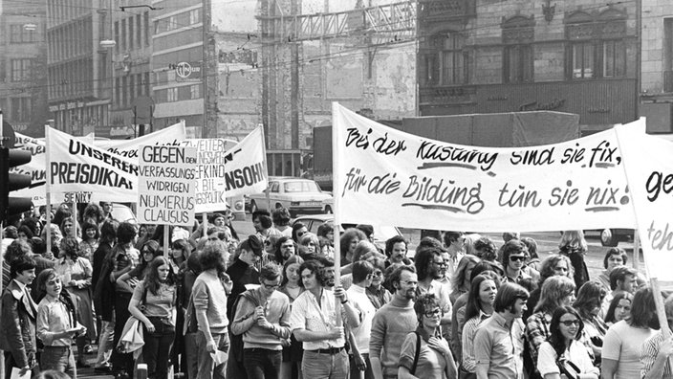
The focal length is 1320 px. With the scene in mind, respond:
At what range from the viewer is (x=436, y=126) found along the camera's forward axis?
119 ft

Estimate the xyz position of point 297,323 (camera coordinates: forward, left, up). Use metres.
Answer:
(9.89, 0.29, -1.01)

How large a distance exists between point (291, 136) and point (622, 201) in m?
58.8

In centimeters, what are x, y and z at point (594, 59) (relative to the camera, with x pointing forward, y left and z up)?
(4838, -945, 475)

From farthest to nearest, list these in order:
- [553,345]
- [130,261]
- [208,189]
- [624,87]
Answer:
[624,87] → [208,189] → [130,261] → [553,345]

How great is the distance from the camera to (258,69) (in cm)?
6869

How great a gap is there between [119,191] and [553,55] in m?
35.5

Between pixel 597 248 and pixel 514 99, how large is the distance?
20867mm

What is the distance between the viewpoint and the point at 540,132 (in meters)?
32.3

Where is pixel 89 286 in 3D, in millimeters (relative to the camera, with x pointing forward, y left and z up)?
(14023, 2627, -1032)

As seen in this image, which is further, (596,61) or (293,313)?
(596,61)

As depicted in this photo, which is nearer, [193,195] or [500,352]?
[500,352]

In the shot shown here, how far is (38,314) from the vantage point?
426 inches

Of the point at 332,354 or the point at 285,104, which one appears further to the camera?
the point at 285,104

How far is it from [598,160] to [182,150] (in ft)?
17.0

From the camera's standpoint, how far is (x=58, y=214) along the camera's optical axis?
2184 centimetres

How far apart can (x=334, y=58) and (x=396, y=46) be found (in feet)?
11.9

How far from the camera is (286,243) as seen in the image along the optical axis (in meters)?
12.9

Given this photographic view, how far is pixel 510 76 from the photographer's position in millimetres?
51531

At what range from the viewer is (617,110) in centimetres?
4759

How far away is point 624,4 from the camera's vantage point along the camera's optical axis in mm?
46562

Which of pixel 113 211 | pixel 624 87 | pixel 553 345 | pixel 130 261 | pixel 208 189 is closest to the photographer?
pixel 553 345

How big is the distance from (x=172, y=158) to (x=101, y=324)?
75.3 inches
